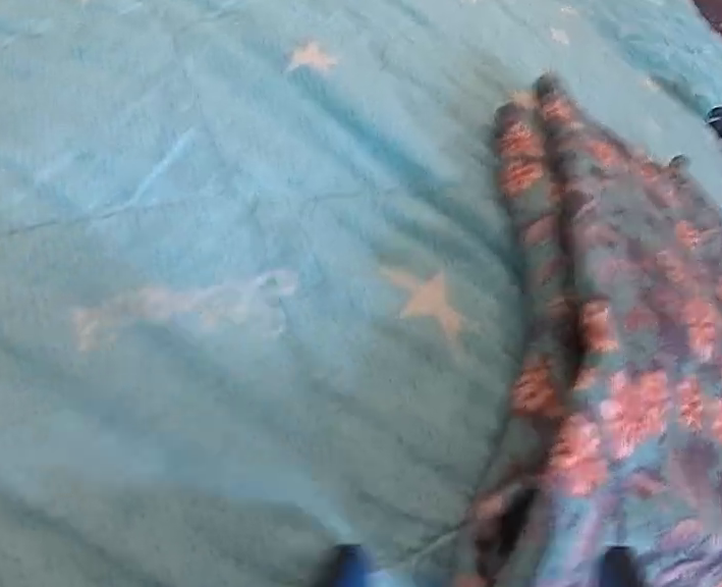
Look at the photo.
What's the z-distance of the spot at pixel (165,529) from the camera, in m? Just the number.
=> 0.11
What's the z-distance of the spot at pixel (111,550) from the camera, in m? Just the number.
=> 0.10
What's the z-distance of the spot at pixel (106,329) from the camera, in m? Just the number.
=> 0.13
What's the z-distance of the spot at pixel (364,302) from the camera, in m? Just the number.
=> 0.16
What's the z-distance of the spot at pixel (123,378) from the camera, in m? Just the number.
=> 0.12
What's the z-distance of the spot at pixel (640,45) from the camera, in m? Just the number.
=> 0.72
